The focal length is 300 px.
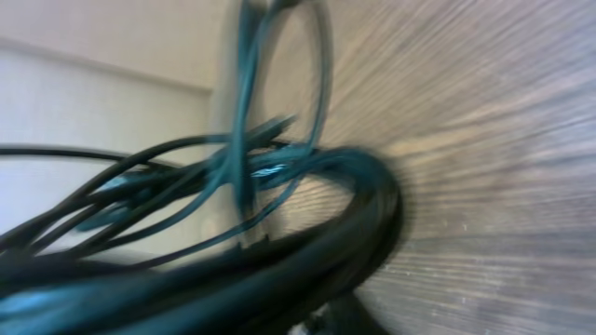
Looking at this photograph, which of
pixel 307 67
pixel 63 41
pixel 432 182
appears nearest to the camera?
pixel 432 182

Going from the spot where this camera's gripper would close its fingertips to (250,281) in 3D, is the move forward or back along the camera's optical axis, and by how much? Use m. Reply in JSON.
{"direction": "back", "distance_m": 0.018}

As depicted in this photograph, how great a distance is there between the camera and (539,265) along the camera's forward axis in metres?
0.147

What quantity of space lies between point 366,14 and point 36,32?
28.49 inches

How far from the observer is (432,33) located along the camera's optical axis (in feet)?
0.710

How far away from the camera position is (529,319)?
5.83 inches

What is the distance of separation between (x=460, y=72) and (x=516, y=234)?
0.341 feet

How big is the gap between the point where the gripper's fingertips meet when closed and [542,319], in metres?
0.134

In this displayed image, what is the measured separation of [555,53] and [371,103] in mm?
134

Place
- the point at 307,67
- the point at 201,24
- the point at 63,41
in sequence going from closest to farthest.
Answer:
1. the point at 307,67
2. the point at 201,24
3. the point at 63,41

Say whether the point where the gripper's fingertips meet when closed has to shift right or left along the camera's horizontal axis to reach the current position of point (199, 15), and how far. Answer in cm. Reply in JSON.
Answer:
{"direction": "left", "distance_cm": 19.0}

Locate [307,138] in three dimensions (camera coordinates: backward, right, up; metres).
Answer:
(-0.362, 0.014, 0.033)

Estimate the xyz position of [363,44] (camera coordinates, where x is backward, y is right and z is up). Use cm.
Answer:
(-28.6, 6.5, 11.6)

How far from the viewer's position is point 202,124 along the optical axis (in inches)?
35.55

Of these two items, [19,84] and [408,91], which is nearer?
[408,91]

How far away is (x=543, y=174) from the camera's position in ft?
0.488

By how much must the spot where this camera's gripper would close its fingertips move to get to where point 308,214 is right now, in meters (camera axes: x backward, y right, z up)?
(-0.249, 0.015, -0.021)

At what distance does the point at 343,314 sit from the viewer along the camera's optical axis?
2.67 inches

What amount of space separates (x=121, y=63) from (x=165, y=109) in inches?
6.24

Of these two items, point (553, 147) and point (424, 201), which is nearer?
point (553, 147)

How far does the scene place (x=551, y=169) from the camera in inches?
5.76

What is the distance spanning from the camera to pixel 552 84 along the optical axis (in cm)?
14.9

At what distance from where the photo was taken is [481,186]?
17.5 cm

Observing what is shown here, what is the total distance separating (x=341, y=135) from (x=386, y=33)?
3.90 inches

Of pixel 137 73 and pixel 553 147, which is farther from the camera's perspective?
pixel 137 73

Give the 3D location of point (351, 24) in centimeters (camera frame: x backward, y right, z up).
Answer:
(-30.7, 5.7, 14.4)

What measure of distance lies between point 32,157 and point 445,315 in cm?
88.1
